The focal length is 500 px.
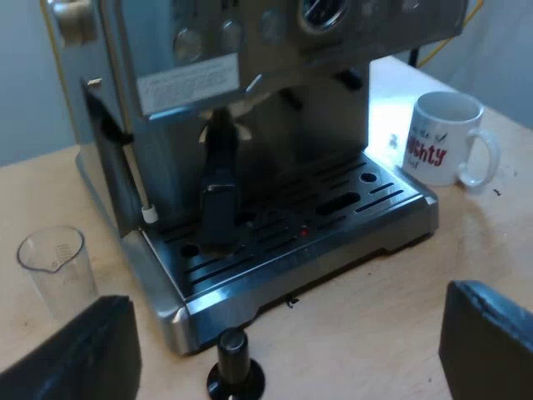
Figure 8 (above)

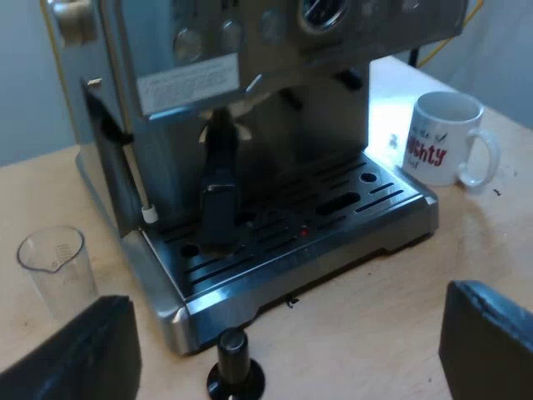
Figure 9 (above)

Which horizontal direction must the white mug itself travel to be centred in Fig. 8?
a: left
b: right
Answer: a
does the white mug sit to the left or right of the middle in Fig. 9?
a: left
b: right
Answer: b
